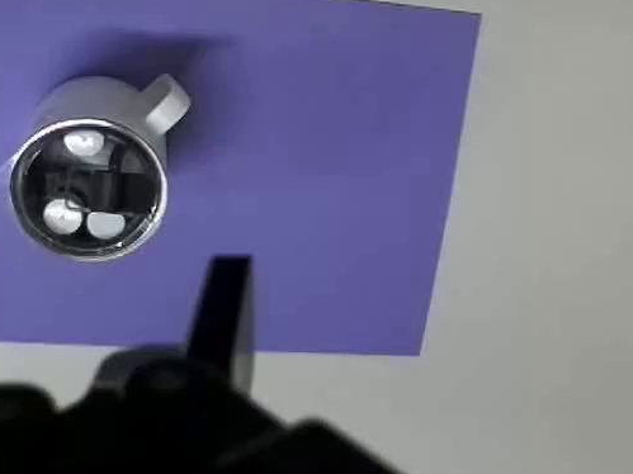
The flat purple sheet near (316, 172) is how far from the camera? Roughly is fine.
Somewhere near 63 centimetres.
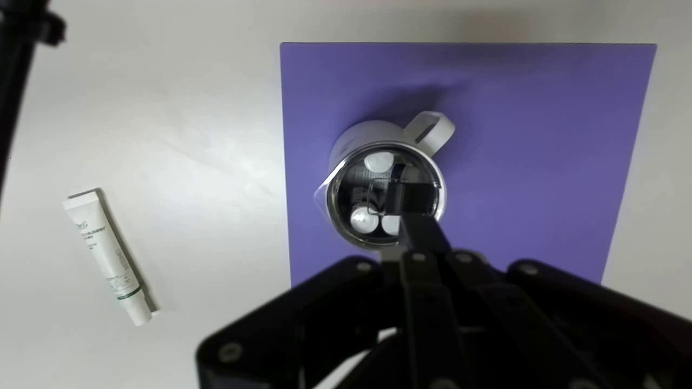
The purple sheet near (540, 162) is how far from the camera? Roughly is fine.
Somewhere near 38 centimetres.
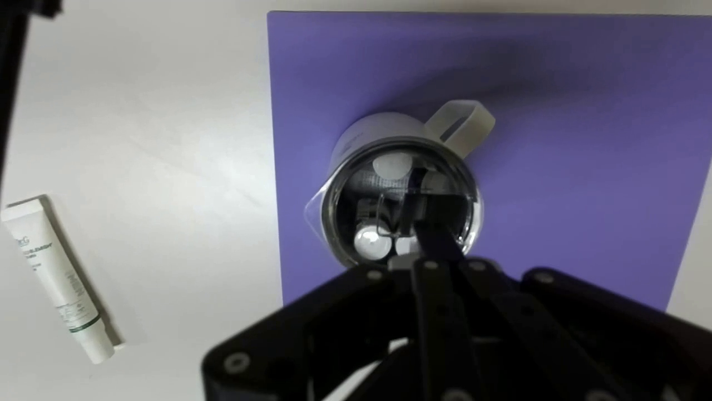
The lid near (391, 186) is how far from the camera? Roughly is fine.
Somewhere near 23 centimetres.
